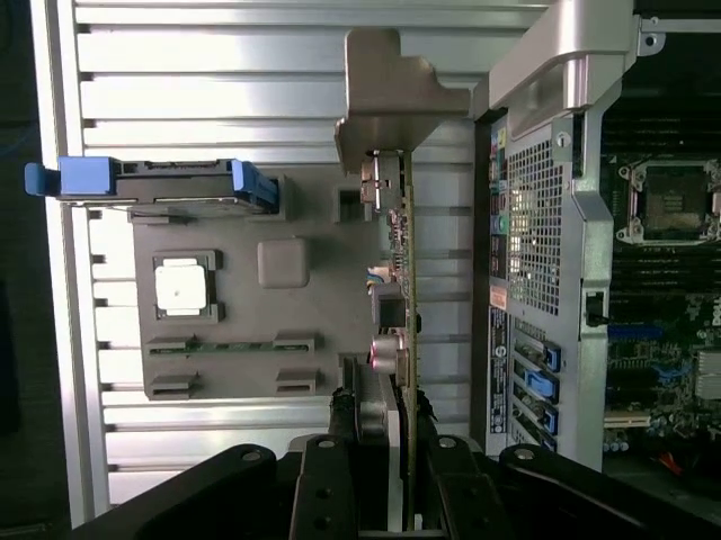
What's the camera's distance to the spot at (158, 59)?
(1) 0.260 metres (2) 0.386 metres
(2)
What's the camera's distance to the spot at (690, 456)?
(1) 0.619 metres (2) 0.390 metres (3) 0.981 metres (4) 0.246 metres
(2)
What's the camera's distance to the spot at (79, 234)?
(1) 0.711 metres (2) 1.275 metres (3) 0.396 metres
(3)
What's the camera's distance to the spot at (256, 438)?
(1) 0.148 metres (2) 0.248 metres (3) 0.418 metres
(3)
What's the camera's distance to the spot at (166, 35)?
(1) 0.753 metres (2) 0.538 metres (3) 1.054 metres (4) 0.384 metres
(4)
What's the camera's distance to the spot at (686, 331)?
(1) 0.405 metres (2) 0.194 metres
(1)
